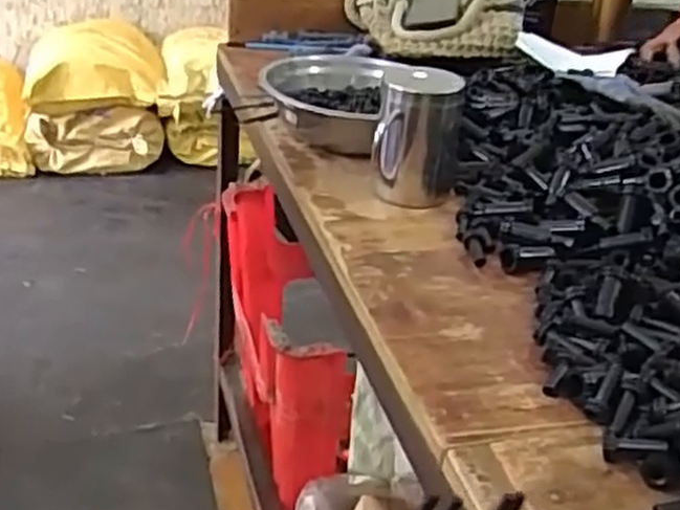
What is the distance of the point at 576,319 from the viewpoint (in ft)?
2.006

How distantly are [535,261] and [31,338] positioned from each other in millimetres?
1340

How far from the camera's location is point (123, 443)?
1.521m

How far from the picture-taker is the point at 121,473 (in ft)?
4.996

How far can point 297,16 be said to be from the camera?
1217 mm

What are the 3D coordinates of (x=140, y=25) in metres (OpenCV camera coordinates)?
(-0.666, -0.769, 2.733)

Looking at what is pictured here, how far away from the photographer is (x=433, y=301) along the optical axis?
2.137 feet

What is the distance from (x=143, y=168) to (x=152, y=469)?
3.593ft

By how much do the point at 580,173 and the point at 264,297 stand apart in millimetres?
669

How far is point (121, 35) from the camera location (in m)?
2.564

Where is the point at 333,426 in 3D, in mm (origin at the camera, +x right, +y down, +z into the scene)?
(-8, 223, 1096)

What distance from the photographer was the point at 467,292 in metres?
0.666

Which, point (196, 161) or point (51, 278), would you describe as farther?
point (196, 161)

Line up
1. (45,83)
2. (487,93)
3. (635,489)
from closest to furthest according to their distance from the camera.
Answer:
1. (635,489)
2. (487,93)
3. (45,83)

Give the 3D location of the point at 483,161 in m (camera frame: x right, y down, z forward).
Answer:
(0.151, -0.099, 0.865)

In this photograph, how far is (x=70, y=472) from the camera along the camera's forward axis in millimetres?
1514

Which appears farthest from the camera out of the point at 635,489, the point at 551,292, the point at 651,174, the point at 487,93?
the point at 487,93

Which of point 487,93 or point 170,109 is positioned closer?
point 487,93

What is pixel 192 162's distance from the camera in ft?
8.037

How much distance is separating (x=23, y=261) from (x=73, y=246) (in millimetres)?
148

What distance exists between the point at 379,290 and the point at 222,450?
947mm

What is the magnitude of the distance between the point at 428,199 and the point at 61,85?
5.598 ft

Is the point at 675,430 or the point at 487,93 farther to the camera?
the point at 487,93
